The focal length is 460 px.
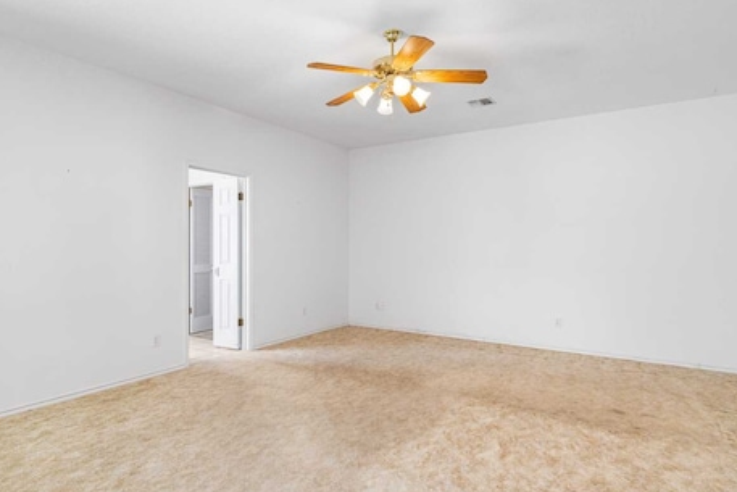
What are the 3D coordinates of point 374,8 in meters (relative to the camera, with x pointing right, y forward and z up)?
(0.03, 2.93, 1.48)

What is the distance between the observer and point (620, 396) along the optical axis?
13.0 ft

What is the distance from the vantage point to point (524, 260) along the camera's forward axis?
5.76m

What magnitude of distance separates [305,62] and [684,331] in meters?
4.57

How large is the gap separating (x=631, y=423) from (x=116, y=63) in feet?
15.8

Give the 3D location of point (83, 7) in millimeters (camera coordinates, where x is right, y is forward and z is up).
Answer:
(-1807, 2850, 1506)

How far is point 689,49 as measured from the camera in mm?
3678

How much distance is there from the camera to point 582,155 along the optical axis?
214 inches

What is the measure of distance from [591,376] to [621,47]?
2.88 meters

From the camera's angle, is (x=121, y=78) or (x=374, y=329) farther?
(x=374, y=329)

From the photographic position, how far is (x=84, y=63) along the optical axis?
3.69m

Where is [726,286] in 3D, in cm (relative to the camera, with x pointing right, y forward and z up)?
(350, 475, -40)

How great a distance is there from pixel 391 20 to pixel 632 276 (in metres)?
3.86

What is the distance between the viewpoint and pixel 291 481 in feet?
7.98

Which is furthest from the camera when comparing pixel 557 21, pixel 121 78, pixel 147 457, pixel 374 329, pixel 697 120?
pixel 374 329

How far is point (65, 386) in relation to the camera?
3514 mm

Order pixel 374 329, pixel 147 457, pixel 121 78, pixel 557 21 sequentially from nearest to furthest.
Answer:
pixel 147 457 < pixel 557 21 < pixel 121 78 < pixel 374 329

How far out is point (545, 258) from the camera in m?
5.64

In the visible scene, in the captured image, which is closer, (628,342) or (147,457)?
(147,457)

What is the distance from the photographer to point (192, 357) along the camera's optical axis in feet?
16.4

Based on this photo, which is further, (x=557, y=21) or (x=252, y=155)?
(x=252, y=155)

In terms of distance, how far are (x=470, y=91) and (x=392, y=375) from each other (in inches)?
111

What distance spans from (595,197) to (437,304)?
91.0 inches
